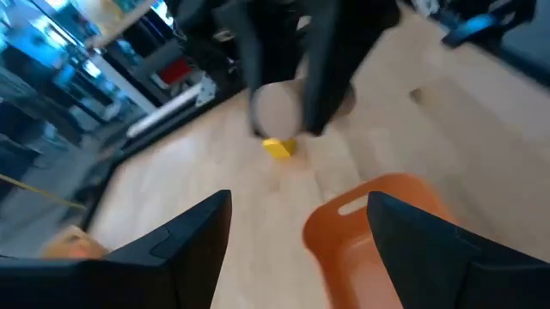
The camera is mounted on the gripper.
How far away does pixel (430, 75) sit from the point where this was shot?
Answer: roughly 14 inches
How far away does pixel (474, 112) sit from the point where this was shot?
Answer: roughly 11 inches
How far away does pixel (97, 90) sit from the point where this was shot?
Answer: roughly 166 inches
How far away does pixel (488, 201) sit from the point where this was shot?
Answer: roughly 9 inches
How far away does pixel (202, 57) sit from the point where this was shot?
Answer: roughly 21 inches
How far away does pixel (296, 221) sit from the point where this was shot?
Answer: roughly 12 inches
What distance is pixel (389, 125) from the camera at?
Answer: roughly 13 inches
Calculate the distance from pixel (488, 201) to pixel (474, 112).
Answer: roughly 4 inches
